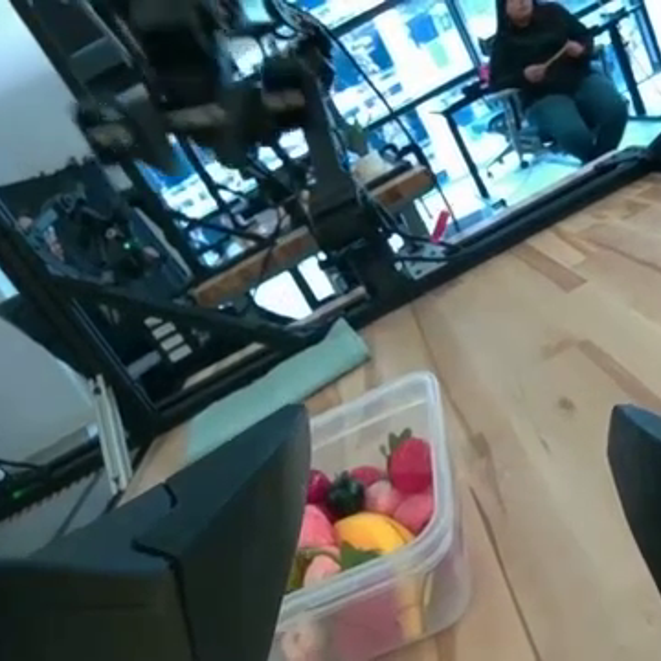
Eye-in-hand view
Which side of the fingers is the red strawberry at (368, 474) on, and how far over? Answer in cm. Number only. Positive means left. -> 4.5
Tell me how much farther the gripper must advance to line up with the red strawberry at (368, 474). Answer in cm. Number only. -> 24.5
